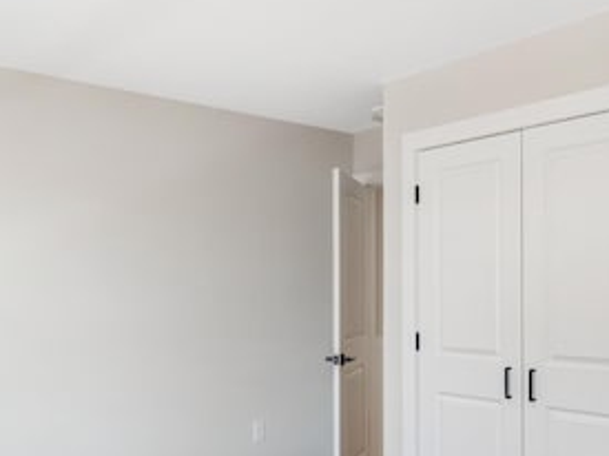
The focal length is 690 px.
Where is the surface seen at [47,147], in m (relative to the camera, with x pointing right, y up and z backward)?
(-1.33, 0.40, -3.70)

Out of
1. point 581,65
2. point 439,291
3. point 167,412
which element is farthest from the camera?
point 167,412

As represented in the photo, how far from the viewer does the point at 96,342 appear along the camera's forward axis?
3774 mm

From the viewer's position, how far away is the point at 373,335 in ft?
15.5

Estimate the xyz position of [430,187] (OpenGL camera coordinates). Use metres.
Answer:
(0.64, 0.20, -3.46)

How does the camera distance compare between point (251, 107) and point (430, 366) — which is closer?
point (430, 366)

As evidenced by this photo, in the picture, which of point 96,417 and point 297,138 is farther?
point 297,138

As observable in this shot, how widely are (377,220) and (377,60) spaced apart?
66.9 inches

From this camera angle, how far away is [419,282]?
11.5ft

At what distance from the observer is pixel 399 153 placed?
3635 mm

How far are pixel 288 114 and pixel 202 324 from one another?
1.45 meters

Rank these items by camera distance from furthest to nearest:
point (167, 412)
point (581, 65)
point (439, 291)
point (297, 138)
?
1. point (297, 138)
2. point (167, 412)
3. point (439, 291)
4. point (581, 65)

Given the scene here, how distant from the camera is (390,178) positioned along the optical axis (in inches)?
145

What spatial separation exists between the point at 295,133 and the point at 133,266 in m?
1.48

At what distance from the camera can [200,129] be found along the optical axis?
4.28 metres

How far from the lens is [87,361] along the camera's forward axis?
147 inches

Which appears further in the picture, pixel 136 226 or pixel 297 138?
pixel 297 138

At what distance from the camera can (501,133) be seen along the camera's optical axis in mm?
3154

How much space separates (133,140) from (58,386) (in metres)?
1.41

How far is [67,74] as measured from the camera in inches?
146

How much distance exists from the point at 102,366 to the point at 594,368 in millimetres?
2529

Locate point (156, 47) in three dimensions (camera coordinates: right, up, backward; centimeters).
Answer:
(-68, 82, -332)

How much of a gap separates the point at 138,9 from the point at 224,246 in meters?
1.75
